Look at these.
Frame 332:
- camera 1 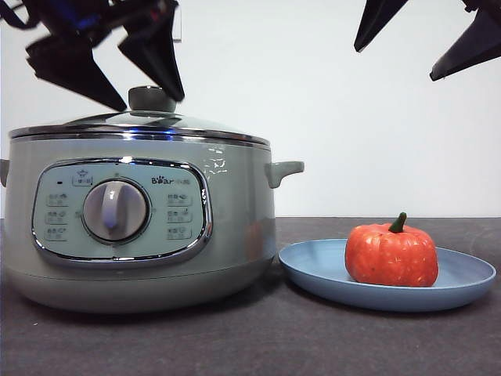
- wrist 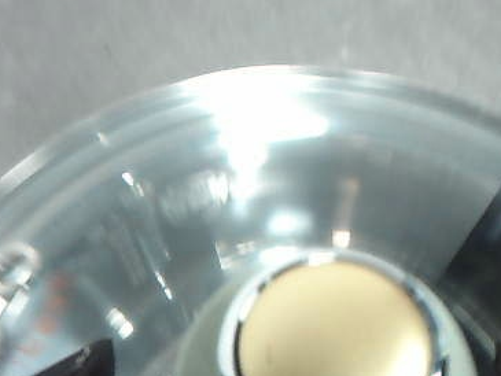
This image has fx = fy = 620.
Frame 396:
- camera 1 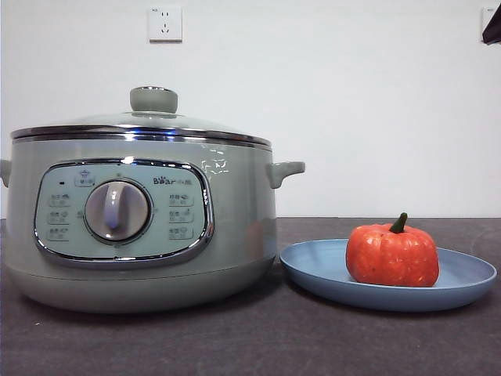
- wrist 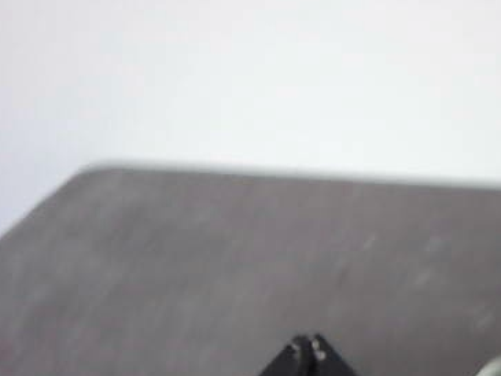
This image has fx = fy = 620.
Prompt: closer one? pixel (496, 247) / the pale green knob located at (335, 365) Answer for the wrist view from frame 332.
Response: the pale green knob located at (335, 365)

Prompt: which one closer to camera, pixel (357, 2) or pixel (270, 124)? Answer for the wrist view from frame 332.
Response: pixel (270, 124)

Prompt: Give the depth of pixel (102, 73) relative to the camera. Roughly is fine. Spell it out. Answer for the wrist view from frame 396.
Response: eighty-one centimetres

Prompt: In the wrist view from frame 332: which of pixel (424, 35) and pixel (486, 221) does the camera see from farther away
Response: pixel (424, 35)

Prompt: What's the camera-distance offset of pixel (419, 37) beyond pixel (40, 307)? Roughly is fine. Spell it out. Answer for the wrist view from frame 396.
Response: twenty-one centimetres

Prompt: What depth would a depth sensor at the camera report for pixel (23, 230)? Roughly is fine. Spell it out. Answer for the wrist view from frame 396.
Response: sixty-eight centimetres

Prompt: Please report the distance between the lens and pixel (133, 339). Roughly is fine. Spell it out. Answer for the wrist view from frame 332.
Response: twenty-five centimetres

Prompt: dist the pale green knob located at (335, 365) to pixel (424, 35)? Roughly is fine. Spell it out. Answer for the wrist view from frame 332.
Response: thirty-six centimetres

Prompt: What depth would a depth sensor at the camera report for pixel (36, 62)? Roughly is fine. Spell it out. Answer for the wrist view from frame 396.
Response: eighty-one centimetres

